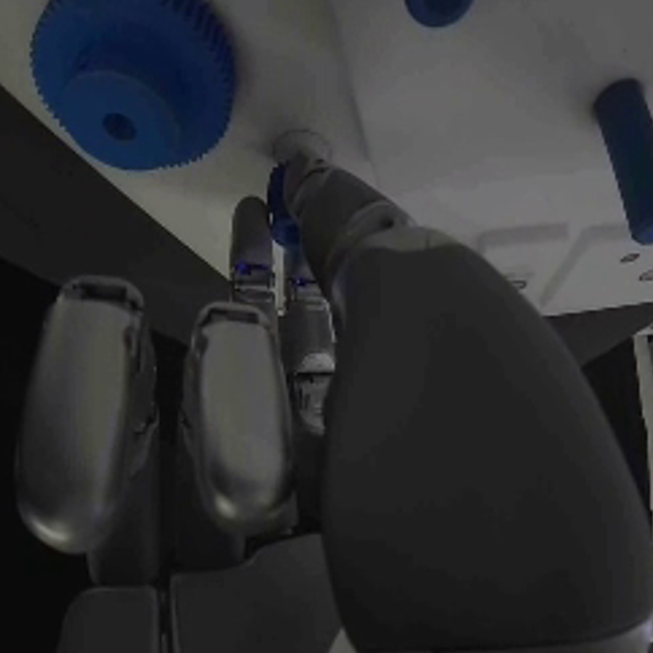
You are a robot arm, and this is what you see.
1. Work out how far the surface at 433,47 is from the camera's viewpoint.
Around 0.077m
2. What depth does the camera see the surface at 338,114 at?
Around 0.115m
3. Which is nearer to the camera, would you say: the surface at 168,149 or the blue gear @ 130,58?
The blue gear @ 130,58
4. What's the distance from my viewpoint to the surface at 201,74?
Around 0.085m
5. What depth does the camera see the surface at 624,371 at?
Around 1.182m
6. What's the distance to the surface at 281,117 from the camera position?
Around 0.116m
7. Can you tell if the surface at 473,68 is more than 0.15m away from the camera? (Y/N)
N
8. Between the surface at 168,149 and the blue gear @ 130,58, how far is it?
Around 0.027m
